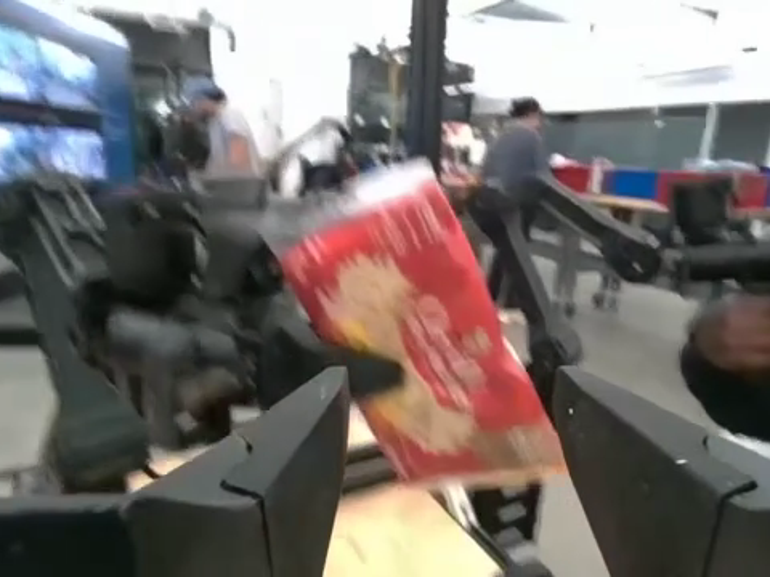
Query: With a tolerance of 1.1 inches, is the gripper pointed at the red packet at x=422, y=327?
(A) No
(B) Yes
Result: A
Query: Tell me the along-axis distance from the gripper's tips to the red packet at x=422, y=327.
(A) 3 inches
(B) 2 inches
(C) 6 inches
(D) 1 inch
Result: C
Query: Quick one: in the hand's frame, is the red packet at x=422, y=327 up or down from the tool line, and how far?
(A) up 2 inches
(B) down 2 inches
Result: B
